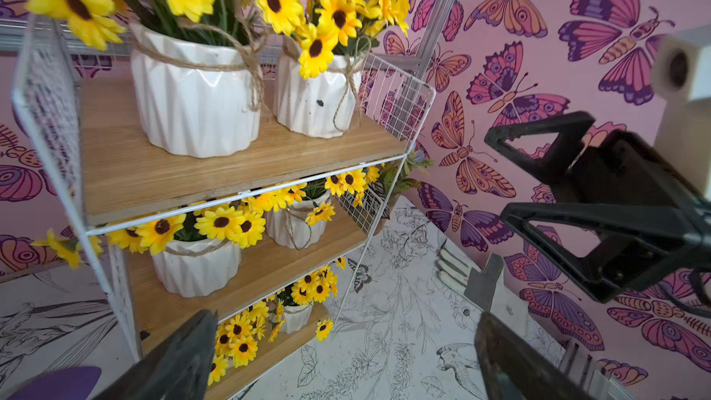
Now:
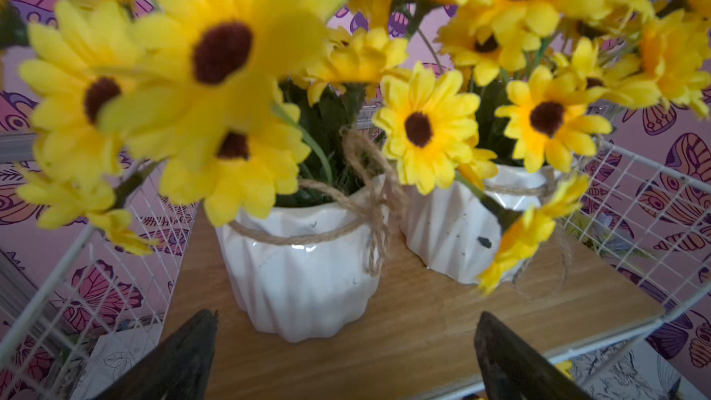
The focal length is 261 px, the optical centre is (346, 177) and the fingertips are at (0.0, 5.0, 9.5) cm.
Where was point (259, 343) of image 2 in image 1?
[176, 159]
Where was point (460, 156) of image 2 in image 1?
[294, 21]
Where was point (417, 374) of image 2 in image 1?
[283, 167]
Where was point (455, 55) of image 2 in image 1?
out of view
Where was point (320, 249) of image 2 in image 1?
[221, 77]
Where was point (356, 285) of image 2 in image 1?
[243, 114]
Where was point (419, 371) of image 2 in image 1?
[284, 166]
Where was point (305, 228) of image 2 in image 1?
[211, 55]
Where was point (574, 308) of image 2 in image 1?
[367, 147]
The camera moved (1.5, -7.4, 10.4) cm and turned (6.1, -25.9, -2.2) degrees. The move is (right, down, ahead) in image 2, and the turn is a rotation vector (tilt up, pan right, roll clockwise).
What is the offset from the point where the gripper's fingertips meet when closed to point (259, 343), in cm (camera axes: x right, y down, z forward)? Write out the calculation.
Same point in image 1: (176, 159)
Lens distortion: small, but non-square pixels can throw off triangulation
Estimated depth ≈ 13.7 cm
Right of the camera ≈ -4.6 cm
Down from the camera ≈ 8.1 cm
Offset = (right, down, depth) - fingertips = (-4.6, 8.1, 13.7) - (0.0, 5.0, 9.5) = (-4.6, 3.1, 4.2) cm
Between the fingers? no
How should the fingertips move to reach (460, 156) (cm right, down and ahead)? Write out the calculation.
Same point in image 1: (294, 21)
Lens distortion: small, but non-square pixels can throw off triangulation
Estimated depth ≈ 9.9 cm
Right of the camera = (x - centre x) × depth / focal length = (460 - 346) × 9.9 / 261 = 4.3 cm
Down from the camera = (y - centre y) × depth / focal length = (156 - 177) × 9.9 / 261 = -0.8 cm
Offset = (right, down, depth) - fingertips = (4.3, -0.8, 9.9) - (0.0, 5.0, 9.5) = (4.3, -5.8, 0.4) cm
Between the fingers? no
